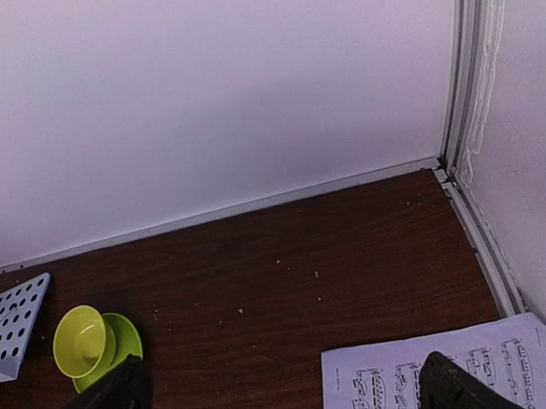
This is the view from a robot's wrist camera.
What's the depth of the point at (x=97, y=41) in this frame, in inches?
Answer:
About 11.8 inches
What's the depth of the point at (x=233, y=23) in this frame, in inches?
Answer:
About 12.3 inches
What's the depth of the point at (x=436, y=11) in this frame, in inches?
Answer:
About 12.0 inches
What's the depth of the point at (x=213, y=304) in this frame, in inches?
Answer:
About 16.8 inches
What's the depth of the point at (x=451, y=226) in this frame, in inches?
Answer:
About 15.8 inches
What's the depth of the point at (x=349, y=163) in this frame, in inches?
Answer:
About 19.3 inches
